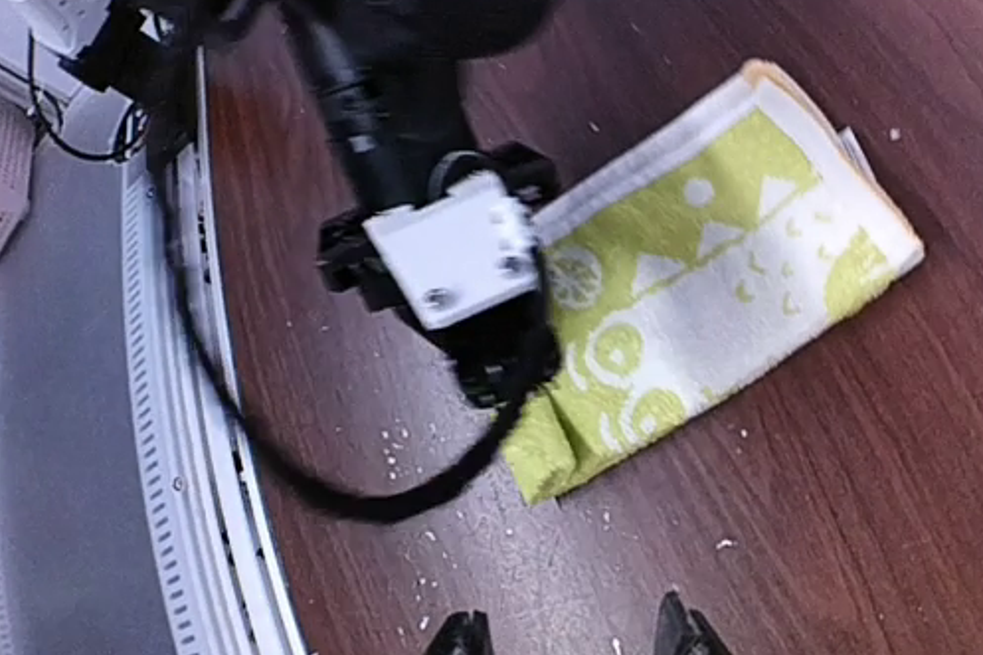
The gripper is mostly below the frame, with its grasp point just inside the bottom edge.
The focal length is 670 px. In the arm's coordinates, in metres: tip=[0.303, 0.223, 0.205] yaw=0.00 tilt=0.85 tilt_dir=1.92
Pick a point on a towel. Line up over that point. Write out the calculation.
Towel: at (732, 236)
Where the gripper would land: (742, 563)
Offset right in the image ≈ 0.009 m
Offset up in the image ≈ 0.143 m
Image right, in the arm's axes = (cos(yaw), sin(yaw)) = (cos(0.00), sin(0.00)) = (1.000, 0.000)
Image up, in the arm's axes = (-sin(yaw), cos(yaw)) = (0.000, 1.000)
Move = offset right * image right + offset up * image up = 0.009 * (1.000, 0.000) + 0.143 * (0.000, 1.000) = (0.009, 0.143) m
Target = tip + move = (0.303, 0.223) + (0.009, 0.143) = (0.312, 0.366) m
Distance to move = sqrt(0.009^2 + 0.143^2) = 0.143 m
Already lined up (within 0.02 m)? 0.143 >= 0.02, so no
